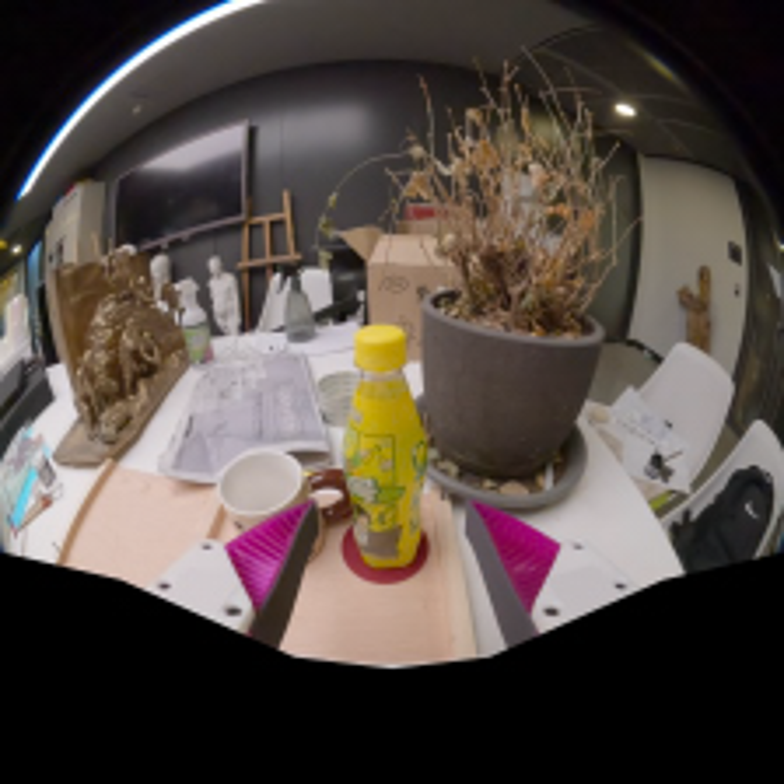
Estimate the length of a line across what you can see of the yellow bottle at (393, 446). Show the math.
Physical span ≈ 5.3 cm
Opposite edges: (344, 446), (425, 446)
Apparent span = 425 - 344 = 81 px
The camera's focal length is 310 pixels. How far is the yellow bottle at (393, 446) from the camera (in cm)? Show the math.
Distance = focal length · physical span / apparent span = 310 · 5.3 / 81 = 20.3 cm
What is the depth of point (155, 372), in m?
0.56
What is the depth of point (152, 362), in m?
0.54
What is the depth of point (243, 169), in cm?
161.7
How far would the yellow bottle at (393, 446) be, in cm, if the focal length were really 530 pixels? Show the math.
Distance = focal length · physical span / apparent span = 530 · 5.3 / 81 = 34.7 cm
